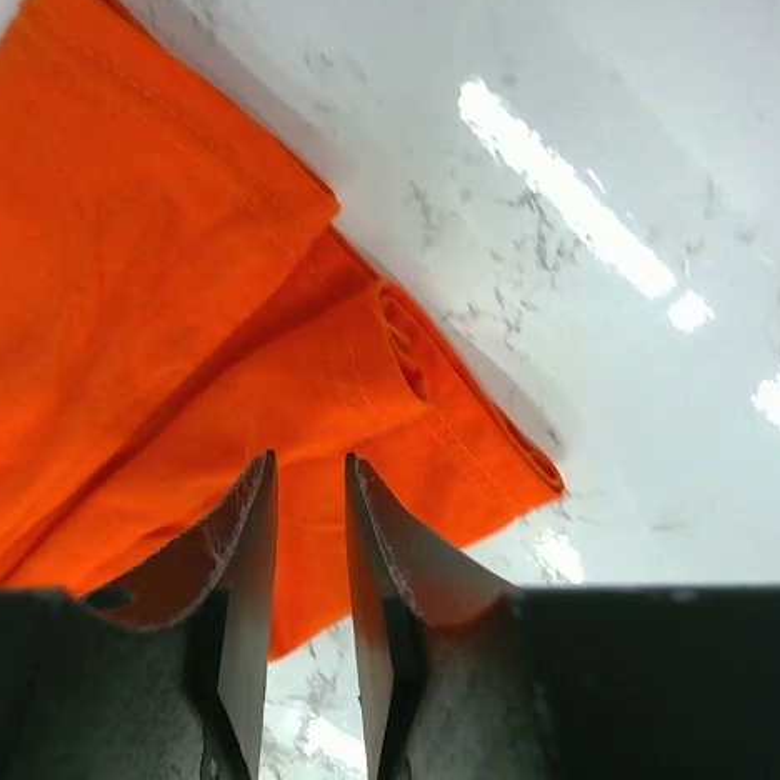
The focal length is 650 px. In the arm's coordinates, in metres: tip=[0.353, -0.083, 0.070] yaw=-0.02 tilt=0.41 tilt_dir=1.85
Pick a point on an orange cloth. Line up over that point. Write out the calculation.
Orange cloth: pixel (110, 304)
Going straight down, the gripper lands at: (328, 384)
Gap right in the picture ≈ -0.067 m
Gap up in the picture ≈ 0.018 m
Picture right, in the arm's axes = (cos(yaw), sin(yaw)) = (cos(-0.02), sin(-0.02)) = (1.000, -0.020)
Picture up, in the arm's axes = (-sin(yaw), cos(yaw)) = (0.020, 1.000)
Move = gap right × picture right + gap up × picture up = -0.067 × (1.000, -0.020) + 0.018 × (0.020, 1.000) = (-0.067, 0.019) m
New position = tip + move = (0.353, -0.083) + (-0.067, 0.019) = (0.286, -0.064) m
Length of the move = √((-0.067)² + 0.019²) = 0.070 m
Already lined up (within 0.02 m)? 0.070 ≥ 0.02, so no
